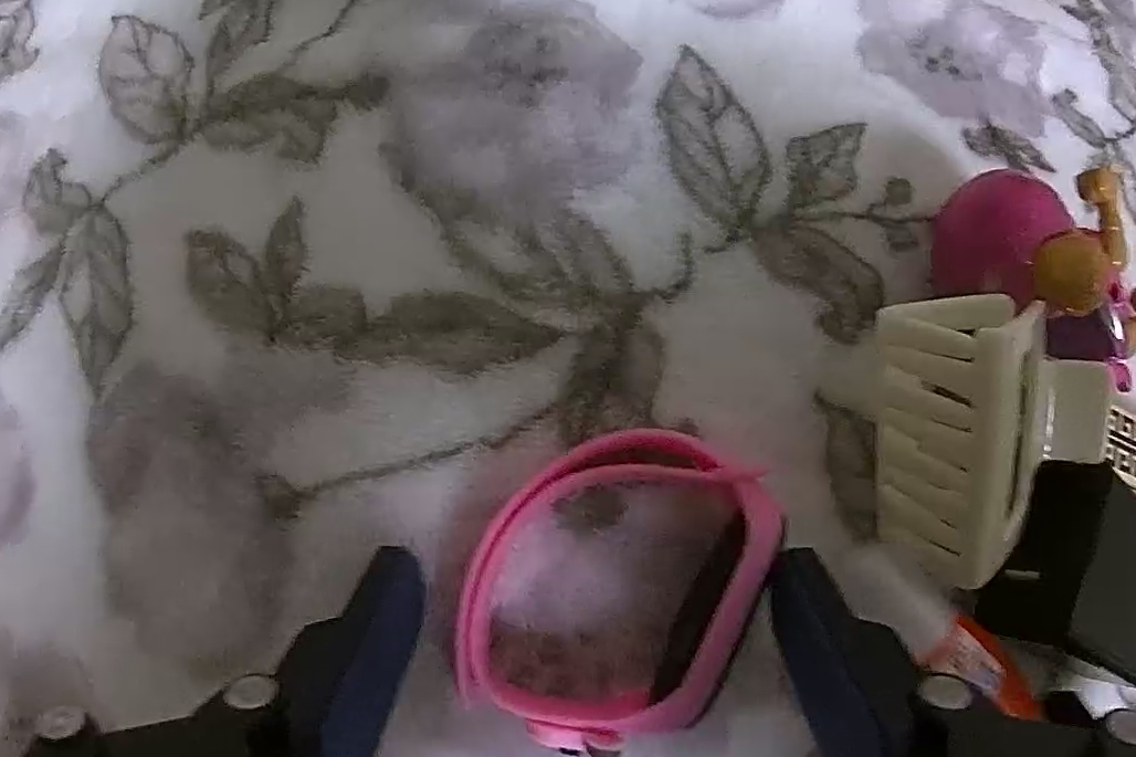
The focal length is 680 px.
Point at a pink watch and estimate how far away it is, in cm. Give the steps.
Position in the image: (706, 631)
Edge pixels: (486, 530), (738, 644)
Apparent size = sqrt((738 - 486)^2 + (644 - 530)^2) = 277 px
Physical size: about 5.0 cm
Depth = focal length * physical size / apparent size = 680 * 5.0 / 277 = 12.3 cm
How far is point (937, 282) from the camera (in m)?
0.141
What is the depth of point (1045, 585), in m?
0.116
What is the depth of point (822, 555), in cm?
13.3
